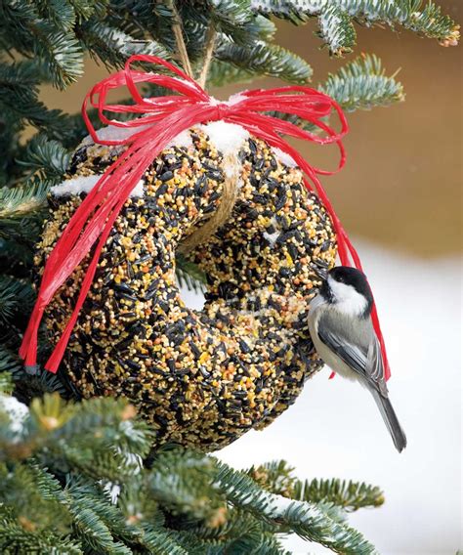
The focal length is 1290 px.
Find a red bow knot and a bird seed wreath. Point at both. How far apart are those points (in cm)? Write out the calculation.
Red bow knot: pixel (151, 143), depth ≈ 80.1 cm
Bird seed wreath: pixel (216, 231), depth ≈ 86.9 cm
Gap across the image ≈ 6.5 cm
Depth gap = 86.9 - 80.1 = 6.8 cm
Total distance = √(gap across the image² + depth gap²) = √(6.5² + 6.8²) = 9.4 cm
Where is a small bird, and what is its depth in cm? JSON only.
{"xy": [352, 338], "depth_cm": 88.3}
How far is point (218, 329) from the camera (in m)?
0.84
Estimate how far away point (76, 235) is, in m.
0.79
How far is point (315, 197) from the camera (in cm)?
88.1
